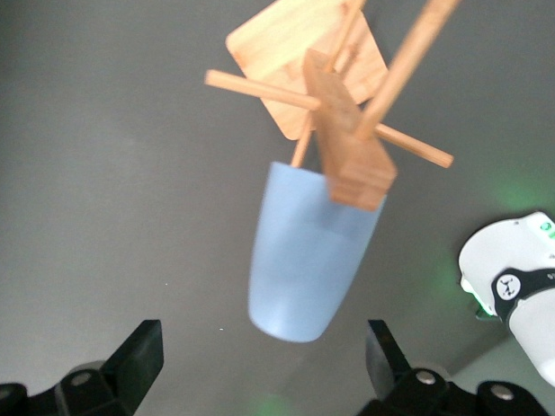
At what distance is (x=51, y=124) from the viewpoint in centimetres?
50.2

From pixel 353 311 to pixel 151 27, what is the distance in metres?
0.601

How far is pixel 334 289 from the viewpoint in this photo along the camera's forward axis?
23.7 centimetres

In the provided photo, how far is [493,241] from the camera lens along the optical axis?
1.826 ft

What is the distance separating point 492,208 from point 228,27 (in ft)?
1.617

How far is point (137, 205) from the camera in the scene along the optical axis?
57.4 centimetres

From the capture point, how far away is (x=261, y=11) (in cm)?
42.1

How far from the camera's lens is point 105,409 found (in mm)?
86

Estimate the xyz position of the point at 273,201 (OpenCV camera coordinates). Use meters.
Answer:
(-0.003, -0.004, 0.228)

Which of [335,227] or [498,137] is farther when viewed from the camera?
[498,137]

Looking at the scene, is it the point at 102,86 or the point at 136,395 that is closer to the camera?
the point at 136,395

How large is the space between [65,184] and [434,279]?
0.669 m

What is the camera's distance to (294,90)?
46.0 cm

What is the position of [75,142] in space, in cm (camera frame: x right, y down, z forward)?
(-30.0, -9.7, 51.6)

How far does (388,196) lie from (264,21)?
0.317 m

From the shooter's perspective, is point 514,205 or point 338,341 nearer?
point 514,205

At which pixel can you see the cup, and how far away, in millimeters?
[308, 255], 221 millimeters

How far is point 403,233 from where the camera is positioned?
0.597 meters
